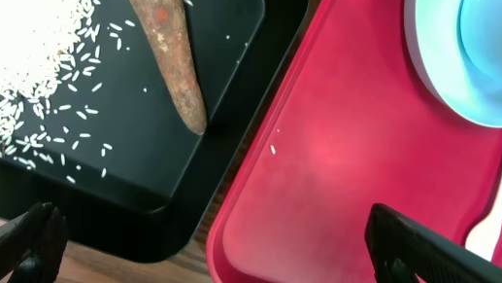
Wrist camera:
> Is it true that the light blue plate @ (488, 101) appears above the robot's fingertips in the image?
Yes.
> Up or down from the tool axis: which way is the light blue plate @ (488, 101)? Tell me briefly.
Move the gripper down.
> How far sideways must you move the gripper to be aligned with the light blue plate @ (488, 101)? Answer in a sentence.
In the left-right direction, the light blue plate @ (488, 101) is displaced from the claw by 21.8 centimetres right.
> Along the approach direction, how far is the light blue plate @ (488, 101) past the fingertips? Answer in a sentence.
Along the tool axis, the light blue plate @ (488, 101) sits beyond the tool tip by 15.6 centimetres.
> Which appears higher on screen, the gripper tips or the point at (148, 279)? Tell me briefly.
The gripper tips are higher in the image.
